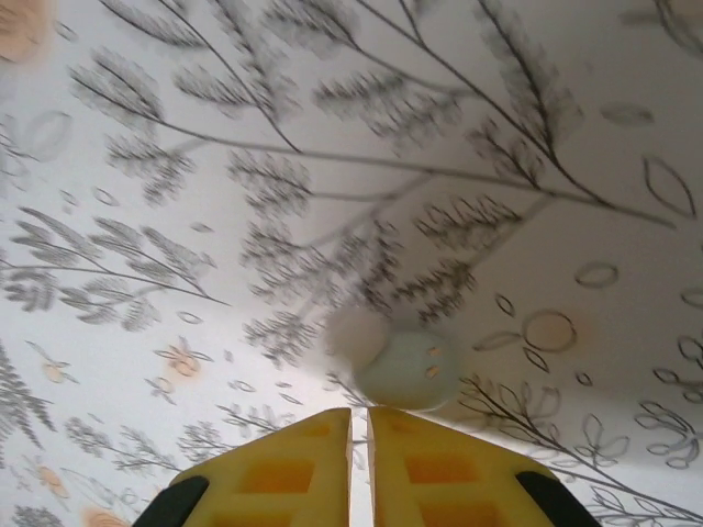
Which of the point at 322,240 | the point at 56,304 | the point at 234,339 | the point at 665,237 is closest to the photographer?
the point at 665,237

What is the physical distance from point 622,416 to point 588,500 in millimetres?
24

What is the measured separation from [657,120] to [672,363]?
4.2 centimetres

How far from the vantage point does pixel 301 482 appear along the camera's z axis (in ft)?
0.23

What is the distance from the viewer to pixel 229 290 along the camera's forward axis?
105 mm

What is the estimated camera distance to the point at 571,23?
0.06 meters

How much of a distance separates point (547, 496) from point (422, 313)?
0.130 ft

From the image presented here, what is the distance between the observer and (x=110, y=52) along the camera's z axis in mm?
91

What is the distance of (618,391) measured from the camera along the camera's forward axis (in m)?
0.08

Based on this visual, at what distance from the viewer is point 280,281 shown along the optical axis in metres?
0.10

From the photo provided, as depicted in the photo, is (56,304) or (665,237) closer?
(665,237)

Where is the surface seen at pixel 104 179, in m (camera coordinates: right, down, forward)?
(-0.062, -0.021, 0.105)

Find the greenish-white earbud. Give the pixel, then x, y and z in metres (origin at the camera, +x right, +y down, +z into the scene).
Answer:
[403, 371], at (0.011, 0.024, 0.095)

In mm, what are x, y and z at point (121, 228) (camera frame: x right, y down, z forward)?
(-60, -9, 110)

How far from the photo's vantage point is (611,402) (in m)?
0.08

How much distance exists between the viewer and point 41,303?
13.5 centimetres

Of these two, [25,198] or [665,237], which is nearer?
[665,237]

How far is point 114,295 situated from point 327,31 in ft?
0.31
